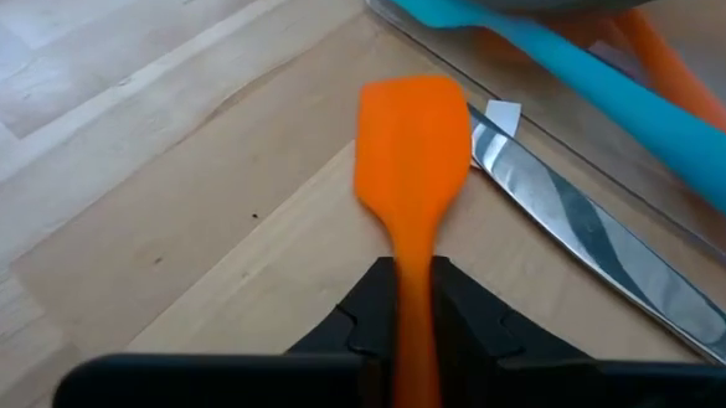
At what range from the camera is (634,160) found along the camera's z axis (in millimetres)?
113

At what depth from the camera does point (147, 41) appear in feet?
0.508

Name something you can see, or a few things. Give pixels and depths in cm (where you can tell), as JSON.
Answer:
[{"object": "orange spatula", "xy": [413, 140]}, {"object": "steel utensil", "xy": [592, 247], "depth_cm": 10.0}]

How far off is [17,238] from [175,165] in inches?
1.81

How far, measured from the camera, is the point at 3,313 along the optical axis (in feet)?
0.335

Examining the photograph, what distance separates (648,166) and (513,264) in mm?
52

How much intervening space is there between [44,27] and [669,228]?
9.02 inches

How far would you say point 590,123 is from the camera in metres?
0.121

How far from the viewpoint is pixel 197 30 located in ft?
0.514

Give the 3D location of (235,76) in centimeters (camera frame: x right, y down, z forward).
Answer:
(-4.5, -4.5, 14.3)

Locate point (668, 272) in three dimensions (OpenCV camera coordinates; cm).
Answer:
(7.6, 1.7, 9.7)

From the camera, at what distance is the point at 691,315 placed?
93 mm

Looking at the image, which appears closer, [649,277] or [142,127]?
[649,277]

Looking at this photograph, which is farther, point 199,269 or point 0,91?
point 0,91

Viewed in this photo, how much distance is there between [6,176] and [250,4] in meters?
0.105

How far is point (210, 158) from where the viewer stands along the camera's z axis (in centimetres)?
12.4

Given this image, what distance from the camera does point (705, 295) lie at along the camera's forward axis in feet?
0.311

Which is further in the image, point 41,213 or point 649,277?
point 41,213
